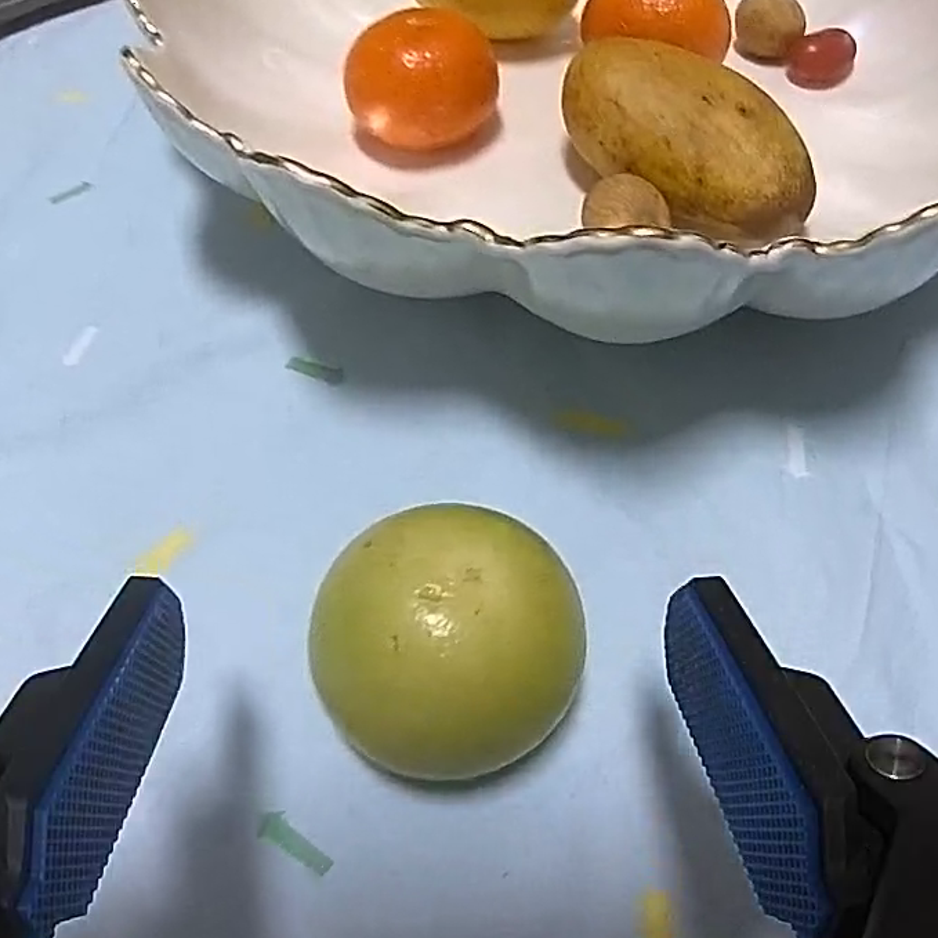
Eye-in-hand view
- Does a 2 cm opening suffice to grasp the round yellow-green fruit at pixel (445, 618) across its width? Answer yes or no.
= No.
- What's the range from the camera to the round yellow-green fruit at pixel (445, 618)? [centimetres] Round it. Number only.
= 12
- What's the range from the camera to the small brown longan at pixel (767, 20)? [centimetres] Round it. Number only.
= 26
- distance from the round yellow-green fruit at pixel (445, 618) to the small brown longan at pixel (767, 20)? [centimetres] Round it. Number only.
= 24
